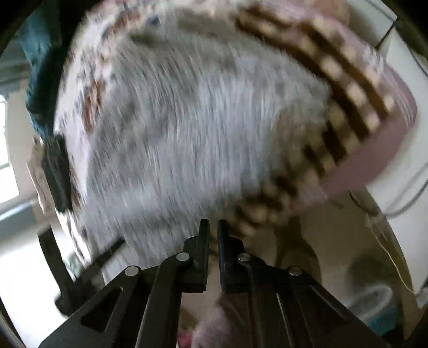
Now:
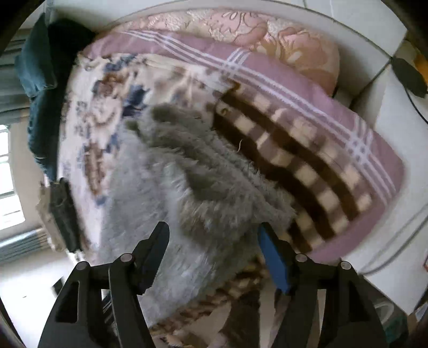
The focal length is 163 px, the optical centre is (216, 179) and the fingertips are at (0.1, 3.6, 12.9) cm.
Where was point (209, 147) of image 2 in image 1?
[233, 38]
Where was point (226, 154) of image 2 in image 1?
[253, 42]
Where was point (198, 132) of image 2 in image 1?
[221, 30]
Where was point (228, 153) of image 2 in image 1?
[255, 42]
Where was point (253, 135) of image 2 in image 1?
[277, 34]
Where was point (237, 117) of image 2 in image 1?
[260, 22]
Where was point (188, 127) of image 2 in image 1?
[211, 26]
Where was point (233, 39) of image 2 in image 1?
out of view
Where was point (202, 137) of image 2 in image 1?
[228, 31]
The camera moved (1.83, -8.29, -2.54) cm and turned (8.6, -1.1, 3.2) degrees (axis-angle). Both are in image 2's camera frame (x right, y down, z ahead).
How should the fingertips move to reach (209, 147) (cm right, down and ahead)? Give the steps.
Match in image 1: (233, 38)
Lens distortion: too large to triangulate
Estimated depth ≈ 14.7 cm
Right of the camera = (x − centre x) × depth / focal length = (209 − 216) × 14.7 / 163 = -0.6 cm
Down from the camera = (y − centre y) × depth / focal length = (147 − 179) × 14.7 / 163 = -2.9 cm
From the fingertips = (right, down, depth) − fingertips = (-0.6, -2.9, 14.7) − (0.1, 3.6, 12.9) = (-0.7, -6.5, 1.8) cm
Between the fingers? no
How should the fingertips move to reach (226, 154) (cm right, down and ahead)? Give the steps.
Match in image 1: (253, 42)
Lens distortion: too large to triangulate
Estimated depth ≈ 14.6 cm
Right of the camera = (x − centre x) × depth / focal length = (226 − 216) × 14.6 / 163 = 0.9 cm
Down from the camera = (y − centre y) × depth / focal length = (154 − 179) × 14.6 / 163 = -2.2 cm
From the fingertips = (right, down, depth) − fingertips = (0.9, -2.2, 14.6) − (0.1, 3.6, 12.9) = (0.8, -5.8, 1.7) cm
Between the fingers? no
